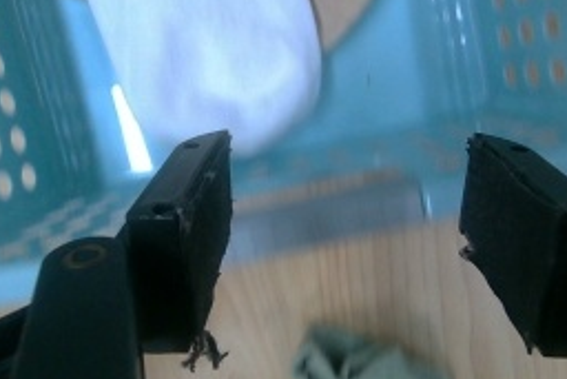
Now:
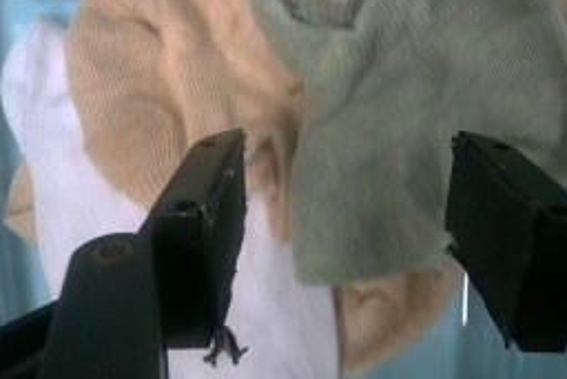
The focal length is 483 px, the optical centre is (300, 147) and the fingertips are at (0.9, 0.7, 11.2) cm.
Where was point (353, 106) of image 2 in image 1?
out of view
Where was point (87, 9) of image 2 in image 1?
out of view
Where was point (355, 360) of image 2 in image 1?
[330, 22]
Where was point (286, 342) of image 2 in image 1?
[272, 11]
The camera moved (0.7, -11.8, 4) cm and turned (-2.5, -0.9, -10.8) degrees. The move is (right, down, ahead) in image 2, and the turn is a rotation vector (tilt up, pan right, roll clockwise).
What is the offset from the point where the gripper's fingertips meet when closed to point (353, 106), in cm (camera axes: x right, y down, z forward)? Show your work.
In image 1: out of view, so can't triangulate
Depth by eye: about 11.9 cm
Right of the camera = (x - centre x) * depth / focal length = (353 - 300) * 11.9 / 483 = 1.3 cm
Down from the camera = (y - centre y) * depth / focal length = (106 - 147) * 11.9 / 483 = -1.0 cm
Offset = (right, down, depth) - fingertips = (1.3, -1.0, 11.9) - (0.9, 0.7, 11.2) = (0.4, -1.7, 0.7) cm
Between the fingers? maybe
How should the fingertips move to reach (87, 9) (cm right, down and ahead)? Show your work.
In image 1: out of view, so can't triangulate
Depth by eye: about 13.3 cm
Right of the camera = (x - centre x) * depth / focal length = (87 - 300) * 13.3 / 483 = -5.9 cm
Down from the camera = (y - centre y) * depth / focal length = (9 - 147) * 13.3 / 483 = -3.8 cm
Offset = (right, down, depth) - fingertips = (-5.9, -3.8, 13.3) - (0.9, 0.7, 11.2) = (-6.8, -4.5, 2.1) cm
Between the fingers? no
